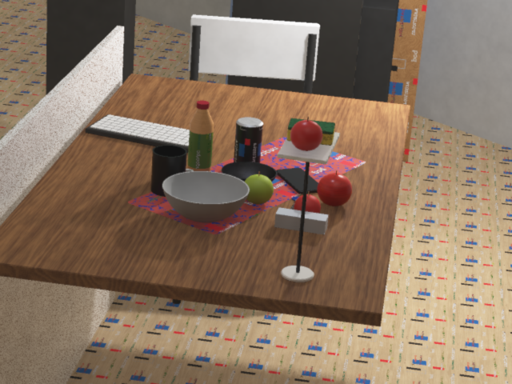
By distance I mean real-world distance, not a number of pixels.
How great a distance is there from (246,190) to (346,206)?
10.36 inches

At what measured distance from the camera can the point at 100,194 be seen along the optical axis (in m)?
2.979

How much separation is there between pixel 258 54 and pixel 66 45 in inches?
35.42

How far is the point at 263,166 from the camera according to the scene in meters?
3.130

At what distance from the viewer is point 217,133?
11.242ft

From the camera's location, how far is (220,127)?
3.470m

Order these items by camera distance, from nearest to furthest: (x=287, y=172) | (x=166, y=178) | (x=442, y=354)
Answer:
(x=166, y=178) → (x=287, y=172) → (x=442, y=354)

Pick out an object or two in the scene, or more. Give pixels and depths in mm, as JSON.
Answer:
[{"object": "keyboard", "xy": [139, 131], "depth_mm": 3345}, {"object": "phone", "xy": [297, 180], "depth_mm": 3127}]

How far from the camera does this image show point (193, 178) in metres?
2.968

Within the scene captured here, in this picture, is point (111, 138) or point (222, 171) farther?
point (111, 138)

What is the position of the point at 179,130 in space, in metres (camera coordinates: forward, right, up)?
(3.373, -0.200, 0.160)

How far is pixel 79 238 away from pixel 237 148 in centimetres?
56.9

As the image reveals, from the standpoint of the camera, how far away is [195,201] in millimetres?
2955

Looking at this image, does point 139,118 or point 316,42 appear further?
point 316,42

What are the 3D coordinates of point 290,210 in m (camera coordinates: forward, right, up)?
(2.889, 0.078, -0.040)

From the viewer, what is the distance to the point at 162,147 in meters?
3.024

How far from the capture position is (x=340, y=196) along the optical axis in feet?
9.757

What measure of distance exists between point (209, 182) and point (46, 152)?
1.506ft
